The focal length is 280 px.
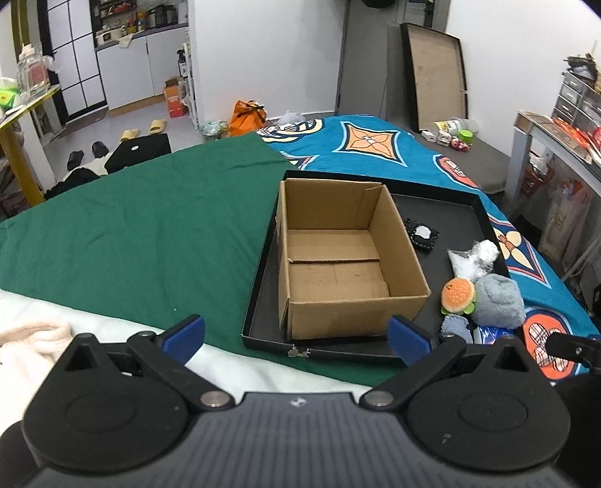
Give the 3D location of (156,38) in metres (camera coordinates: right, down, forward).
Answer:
(-1.217, -1.833, 1.674)

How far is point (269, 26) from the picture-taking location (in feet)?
3.875

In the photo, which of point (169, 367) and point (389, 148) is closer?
point (169, 367)

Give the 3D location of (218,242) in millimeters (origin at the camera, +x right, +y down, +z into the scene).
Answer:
(-127, -12, 442)

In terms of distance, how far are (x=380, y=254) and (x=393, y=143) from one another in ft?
1.374

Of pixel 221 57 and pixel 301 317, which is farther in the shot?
pixel 221 57

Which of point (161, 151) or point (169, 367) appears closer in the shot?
point (169, 367)

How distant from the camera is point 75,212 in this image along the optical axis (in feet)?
1.609

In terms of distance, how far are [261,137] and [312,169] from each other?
0.645 feet

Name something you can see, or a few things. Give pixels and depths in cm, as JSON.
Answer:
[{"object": "grey fluffy pouch", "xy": [498, 300], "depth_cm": 29.8}, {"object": "empty cardboard box", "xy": [346, 259], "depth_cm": 39.6}, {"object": "green cloth", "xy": [132, 233], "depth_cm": 45.6}, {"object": "framed board", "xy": [436, 75], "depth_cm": 79.3}, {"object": "black tray", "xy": [447, 205], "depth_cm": 50.3}, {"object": "burger plush", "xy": [458, 295], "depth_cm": 33.9}]

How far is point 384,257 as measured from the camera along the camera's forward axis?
0.383m

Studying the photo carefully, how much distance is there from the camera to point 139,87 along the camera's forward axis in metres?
1.939

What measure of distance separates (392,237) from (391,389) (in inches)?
12.41

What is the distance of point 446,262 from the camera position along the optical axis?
0.415 m

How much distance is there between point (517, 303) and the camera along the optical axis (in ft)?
0.956

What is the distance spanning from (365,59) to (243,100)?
755 millimetres

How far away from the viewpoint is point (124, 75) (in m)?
1.782

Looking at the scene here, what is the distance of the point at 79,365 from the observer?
0.066 m
